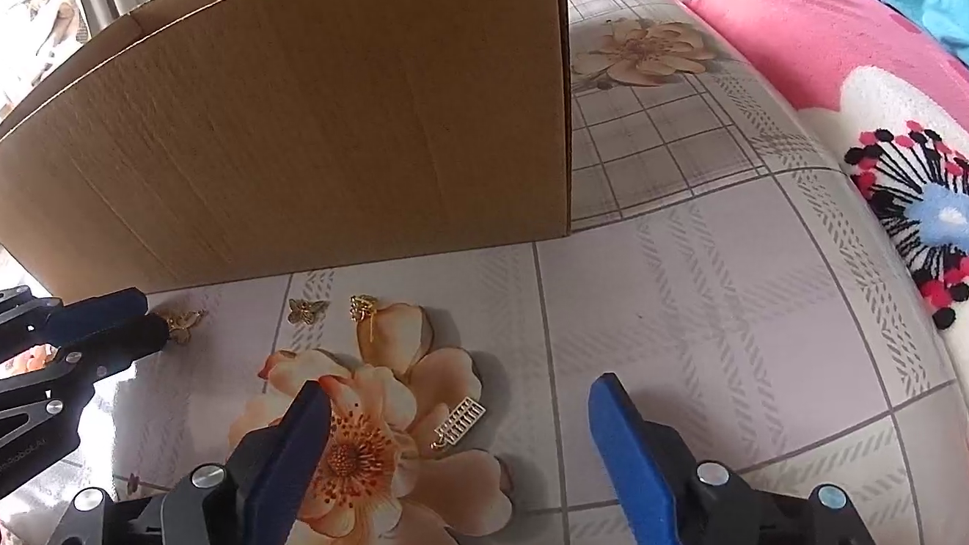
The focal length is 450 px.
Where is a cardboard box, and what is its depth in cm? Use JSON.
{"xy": [361, 92], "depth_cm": 11.4}
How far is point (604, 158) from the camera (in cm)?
18.5
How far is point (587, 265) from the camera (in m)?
0.155
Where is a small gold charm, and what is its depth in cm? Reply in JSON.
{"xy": [467, 412], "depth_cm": 13.3}
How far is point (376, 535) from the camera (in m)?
0.113
